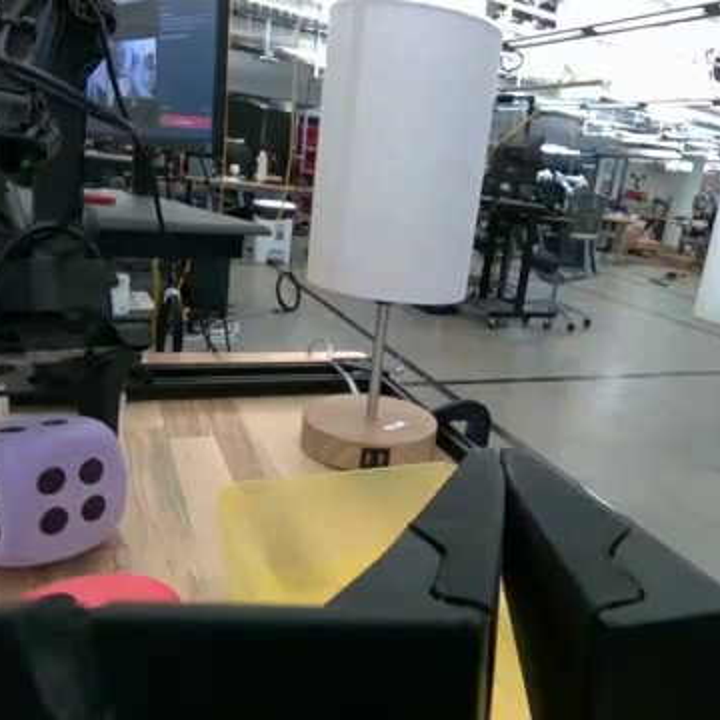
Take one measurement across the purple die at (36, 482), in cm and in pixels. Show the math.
Actual size ≈ 9.4 cm
Edge pixels: (36, 417), (36, 565)
Size in pixels = 565 - 417 = 148 px
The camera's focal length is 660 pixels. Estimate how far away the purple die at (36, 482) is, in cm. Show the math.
Distance from the camera = focal length · actual size / size in pixels = 660 · 9.4 / 148 = 41.9 cm
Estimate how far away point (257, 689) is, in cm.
3.6
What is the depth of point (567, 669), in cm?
6.8
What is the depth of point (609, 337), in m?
5.140
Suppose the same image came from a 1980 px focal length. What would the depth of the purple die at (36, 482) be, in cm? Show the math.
Distance from the camera = focal length · actual size / size in pixels = 1980 · 9.4 / 148 = 125.8 cm
